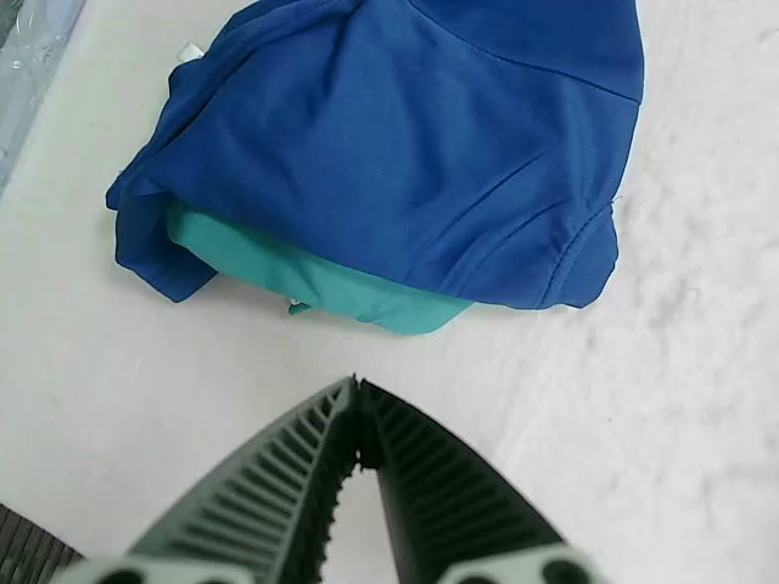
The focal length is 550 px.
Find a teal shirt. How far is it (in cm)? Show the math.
Pixel: (353, 292)
Endpoints: (168, 234), (438, 327)
Apparent size = sqrt((438 - 168)^2 + (327 - 234)^2) = 286 px
Real size ≈ 13.7 cm
Distance = focal length * real size / apparent size = 550 * 13.7 / 286 = 26.3 cm
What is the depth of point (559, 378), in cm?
27.1
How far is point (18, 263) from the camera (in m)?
0.351
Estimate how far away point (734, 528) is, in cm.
24.7
